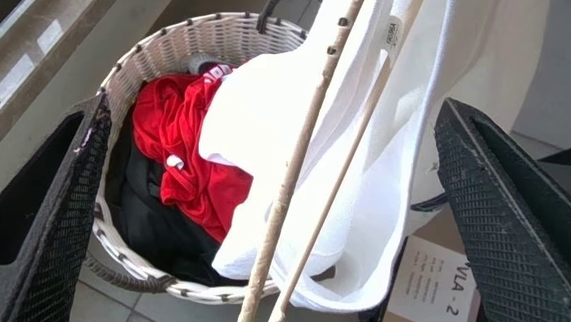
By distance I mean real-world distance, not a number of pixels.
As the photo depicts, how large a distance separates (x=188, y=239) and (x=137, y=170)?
111 mm

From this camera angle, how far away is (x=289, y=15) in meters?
1.17

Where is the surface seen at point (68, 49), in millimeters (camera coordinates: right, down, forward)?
(-344, -176, 801)

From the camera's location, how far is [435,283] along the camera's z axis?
0.67 metres

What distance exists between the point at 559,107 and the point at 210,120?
30.85 inches

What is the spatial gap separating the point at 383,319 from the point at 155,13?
2.391ft

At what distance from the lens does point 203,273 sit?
0.64 metres

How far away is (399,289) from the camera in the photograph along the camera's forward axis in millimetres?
656

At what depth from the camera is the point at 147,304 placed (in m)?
0.88

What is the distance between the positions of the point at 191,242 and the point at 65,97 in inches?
15.90

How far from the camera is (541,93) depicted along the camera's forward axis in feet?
3.62

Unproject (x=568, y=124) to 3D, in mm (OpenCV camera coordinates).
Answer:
(535, -72, 1071)

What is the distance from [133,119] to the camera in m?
0.69

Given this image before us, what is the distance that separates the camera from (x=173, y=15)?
3.629ft

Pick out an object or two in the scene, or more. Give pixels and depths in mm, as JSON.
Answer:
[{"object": "black garment", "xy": [148, 222], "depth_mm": 630}, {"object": "red garment", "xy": [186, 151], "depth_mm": 625}, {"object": "laundry basket", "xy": [194, 47], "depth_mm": 750}]

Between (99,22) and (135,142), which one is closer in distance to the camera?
(135,142)
